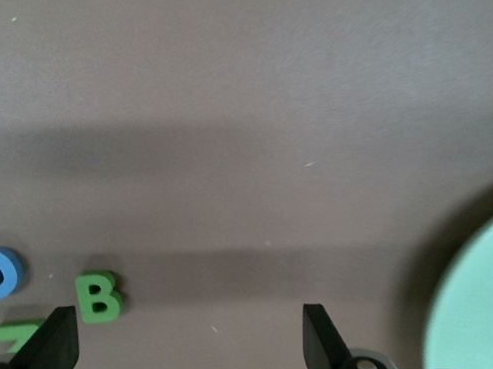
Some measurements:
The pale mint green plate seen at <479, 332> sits 18.2 cm from the gripper's fingertips.
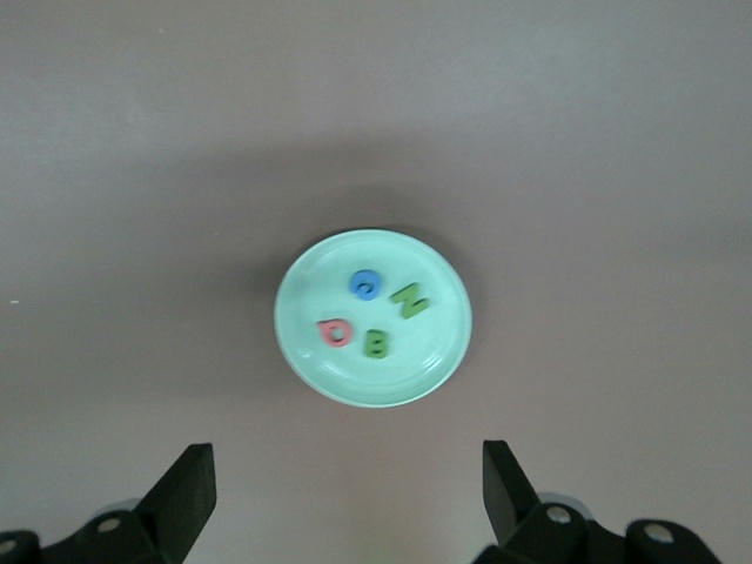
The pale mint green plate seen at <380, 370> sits 34.5 cm from the gripper's fingertips.
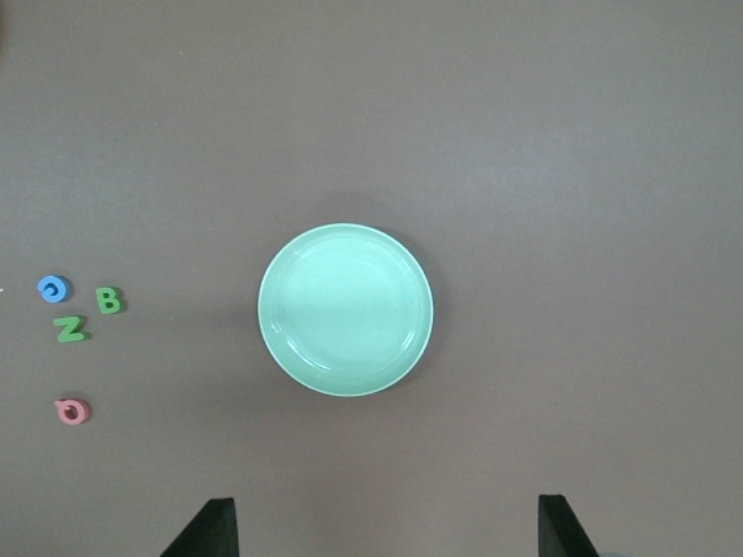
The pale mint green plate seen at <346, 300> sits 44.7 cm from the gripper's fingertips.
